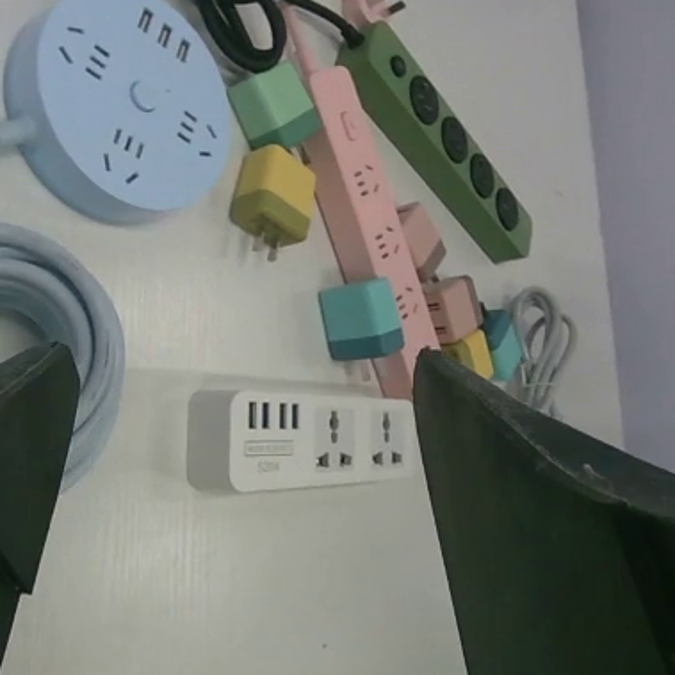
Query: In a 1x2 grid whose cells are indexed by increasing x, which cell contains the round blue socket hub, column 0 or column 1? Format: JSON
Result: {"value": "column 0"}
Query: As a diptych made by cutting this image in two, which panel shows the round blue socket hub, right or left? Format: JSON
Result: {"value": "left"}
